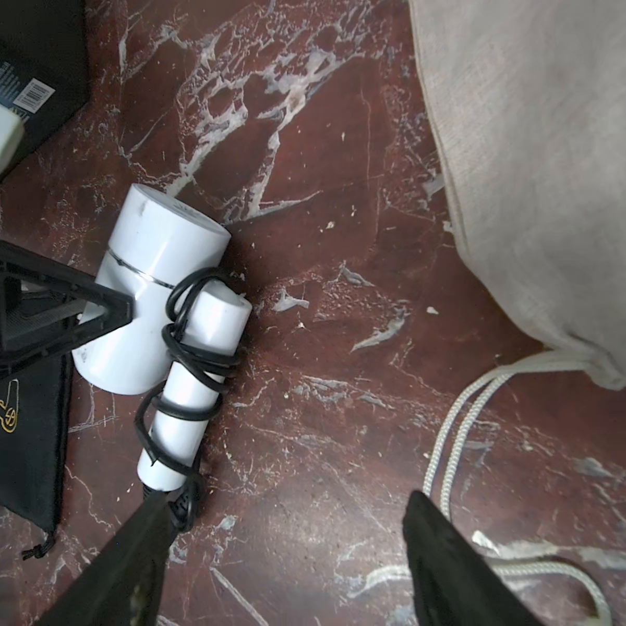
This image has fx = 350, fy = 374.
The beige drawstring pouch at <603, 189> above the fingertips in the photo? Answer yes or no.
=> Yes
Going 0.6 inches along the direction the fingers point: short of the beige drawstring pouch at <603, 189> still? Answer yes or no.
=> Yes
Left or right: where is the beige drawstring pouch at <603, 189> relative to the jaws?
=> Right
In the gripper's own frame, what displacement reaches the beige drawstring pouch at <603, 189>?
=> Right: 3.2 inches / up: 2.9 inches / forward: 1.2 inches
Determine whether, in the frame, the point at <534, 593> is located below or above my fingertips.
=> Below
